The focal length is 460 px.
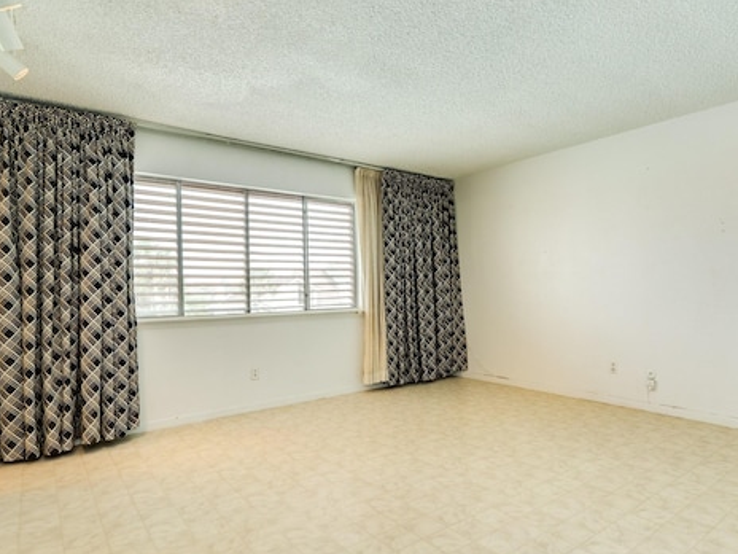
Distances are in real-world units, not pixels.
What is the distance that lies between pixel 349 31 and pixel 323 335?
293 centimetres

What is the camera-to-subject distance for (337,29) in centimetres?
238

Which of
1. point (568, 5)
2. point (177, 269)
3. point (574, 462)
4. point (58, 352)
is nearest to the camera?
point (568, 5)

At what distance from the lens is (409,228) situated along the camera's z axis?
5105 mm

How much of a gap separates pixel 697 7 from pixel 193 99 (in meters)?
2.99

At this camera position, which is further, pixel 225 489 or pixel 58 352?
pixel 58 352

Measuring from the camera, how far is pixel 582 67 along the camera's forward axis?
109 inches

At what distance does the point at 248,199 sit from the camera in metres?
4.29

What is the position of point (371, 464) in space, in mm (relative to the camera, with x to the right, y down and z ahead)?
(19, 1165, 2823)

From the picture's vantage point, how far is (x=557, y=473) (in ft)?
8.32

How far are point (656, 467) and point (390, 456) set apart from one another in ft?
5.21

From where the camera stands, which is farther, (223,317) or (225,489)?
(223,317)

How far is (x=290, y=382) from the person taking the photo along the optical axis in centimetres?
439

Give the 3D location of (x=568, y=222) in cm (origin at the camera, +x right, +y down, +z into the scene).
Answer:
(197, -54, 440)

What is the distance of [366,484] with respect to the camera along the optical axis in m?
2.52

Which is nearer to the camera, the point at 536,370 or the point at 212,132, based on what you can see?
the point at 212,132

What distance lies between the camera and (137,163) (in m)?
3.75

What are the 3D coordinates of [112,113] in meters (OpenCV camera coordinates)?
(-1.88, -1.20, 3.52)

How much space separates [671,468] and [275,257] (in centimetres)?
350

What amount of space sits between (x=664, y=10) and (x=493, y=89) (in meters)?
1.06

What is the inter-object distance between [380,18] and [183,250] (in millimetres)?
2518

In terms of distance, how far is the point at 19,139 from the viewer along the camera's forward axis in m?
3.25

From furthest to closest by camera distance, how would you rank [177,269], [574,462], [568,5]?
[177,269]
[574,462]
[568,5]
